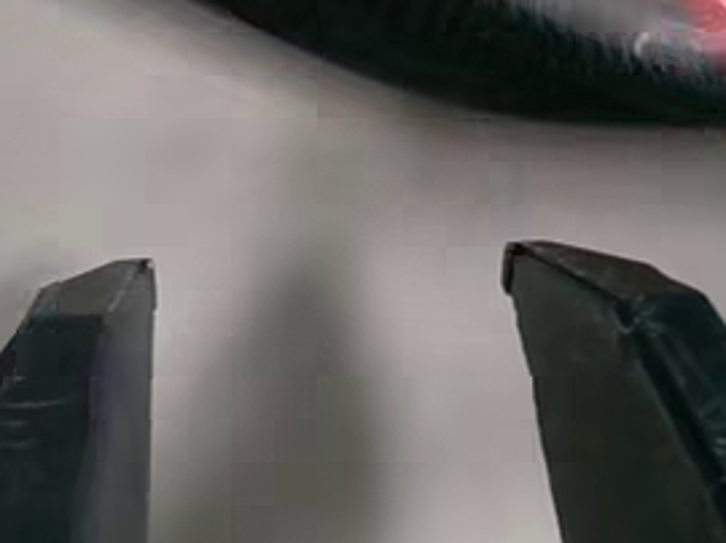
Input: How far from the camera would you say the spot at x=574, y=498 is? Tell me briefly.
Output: Looking through the camera, the spot at x=574, y=498 is about 9.3 cm away.
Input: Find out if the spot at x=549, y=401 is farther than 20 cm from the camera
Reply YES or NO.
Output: NO
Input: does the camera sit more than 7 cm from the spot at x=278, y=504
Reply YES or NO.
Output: YES
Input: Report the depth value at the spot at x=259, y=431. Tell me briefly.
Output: The estimated depth of the spot at x=259, y=431 from the camera is 11.9 cm.
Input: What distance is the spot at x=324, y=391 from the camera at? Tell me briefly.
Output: The estimated depth of the spot at x=324, y=391 from the camera is 12.3 cm.
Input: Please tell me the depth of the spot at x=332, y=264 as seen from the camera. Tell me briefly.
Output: The spot at x=332, y=264 lies at roughly 12.9 cm from the camera.
